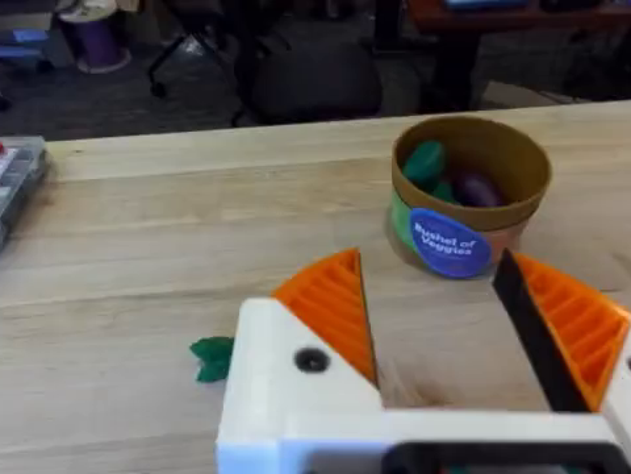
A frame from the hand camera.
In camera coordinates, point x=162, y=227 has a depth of 38.8 centimetres.
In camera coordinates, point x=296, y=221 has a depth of 38.9 centimetres.
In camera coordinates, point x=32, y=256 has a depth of 37.1 centimetres.
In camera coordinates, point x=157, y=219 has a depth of 39.4 centimetres.
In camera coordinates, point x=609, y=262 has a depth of 36.2 centimetres.
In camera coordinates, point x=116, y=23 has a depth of 204.1 centimetres.
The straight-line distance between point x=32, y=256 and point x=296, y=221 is 20.7 centimetres.
